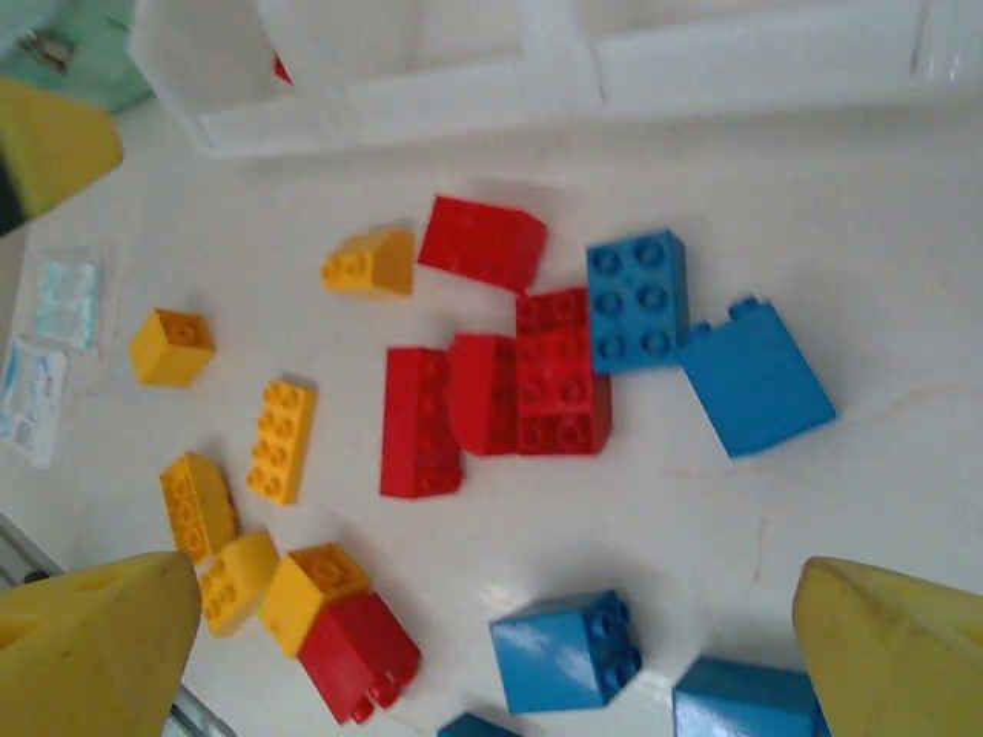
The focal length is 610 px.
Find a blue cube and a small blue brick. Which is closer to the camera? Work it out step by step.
Blue cube: at (569, 656), depth ≈ 20.1 cm
Small blue brick: at (756, 384), depth ≈ 17.7 cm
Depths: 17.7 < 20.1
Closer to the camera: small blue brick
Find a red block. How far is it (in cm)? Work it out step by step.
Location: (493, 244)
Edges: (429, 225), (540, 257)
Span in the image = √((540 - 429)² + (257 - 225)²) = 116 px
Actual span ≈ 5.0 cm
Depth = focal length × actual span / span in the image = 610 × 5.0 / 116 = 26.3 cm
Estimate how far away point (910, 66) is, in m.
0.161
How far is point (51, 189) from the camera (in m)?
0.154
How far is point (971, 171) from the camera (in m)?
0.179
